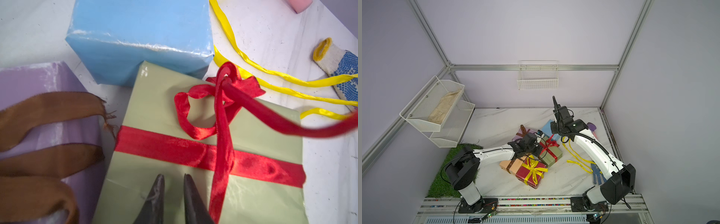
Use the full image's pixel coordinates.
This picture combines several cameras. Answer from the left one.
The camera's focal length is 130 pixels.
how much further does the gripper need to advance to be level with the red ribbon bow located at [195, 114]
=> About 3.8 centimeters
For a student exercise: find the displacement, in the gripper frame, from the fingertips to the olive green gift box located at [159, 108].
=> 1.5 centimeters to the left / 3.9 centimeters up / 3.8 centimeters forward
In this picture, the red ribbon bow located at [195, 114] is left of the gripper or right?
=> Right
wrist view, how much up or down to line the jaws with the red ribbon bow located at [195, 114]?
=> 3.4 centimeters up
